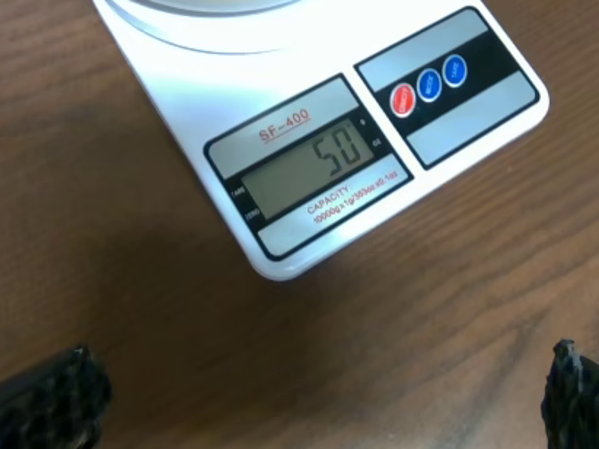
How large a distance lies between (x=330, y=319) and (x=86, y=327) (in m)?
0.09

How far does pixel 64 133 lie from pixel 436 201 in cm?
16.6

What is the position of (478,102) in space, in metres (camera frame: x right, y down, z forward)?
(0.077, -0.053, 0.198)

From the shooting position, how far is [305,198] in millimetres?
185

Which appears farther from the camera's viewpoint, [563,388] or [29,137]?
[29,137]

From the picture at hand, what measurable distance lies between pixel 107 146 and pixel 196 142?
0.05 metres

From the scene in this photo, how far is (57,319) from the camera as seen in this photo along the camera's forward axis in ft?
0.62

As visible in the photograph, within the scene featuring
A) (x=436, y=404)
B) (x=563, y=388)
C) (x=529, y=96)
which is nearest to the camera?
(x=563, y=388)

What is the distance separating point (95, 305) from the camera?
0.624ft

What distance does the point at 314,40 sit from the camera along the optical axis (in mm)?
201

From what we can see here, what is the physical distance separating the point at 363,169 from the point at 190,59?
86 millimetres

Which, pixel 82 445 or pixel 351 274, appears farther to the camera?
pixel 351 274

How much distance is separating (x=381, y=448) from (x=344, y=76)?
146 mm

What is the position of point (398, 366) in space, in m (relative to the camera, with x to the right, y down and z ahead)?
(0.038, 0.055, 0.181)

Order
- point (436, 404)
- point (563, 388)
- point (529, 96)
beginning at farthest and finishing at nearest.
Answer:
point (529, 96)
point (436, 404)
point (563, 388)

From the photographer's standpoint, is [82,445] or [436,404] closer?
[82,445]

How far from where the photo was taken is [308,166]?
0.618 ft

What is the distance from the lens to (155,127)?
8.47 inches

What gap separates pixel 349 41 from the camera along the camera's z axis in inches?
7.95

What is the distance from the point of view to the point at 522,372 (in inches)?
7.07

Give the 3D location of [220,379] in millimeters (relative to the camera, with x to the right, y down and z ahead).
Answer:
(-29, 58, 181)

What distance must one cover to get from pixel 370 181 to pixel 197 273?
0.258 feet

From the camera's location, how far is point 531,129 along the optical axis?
200 mm
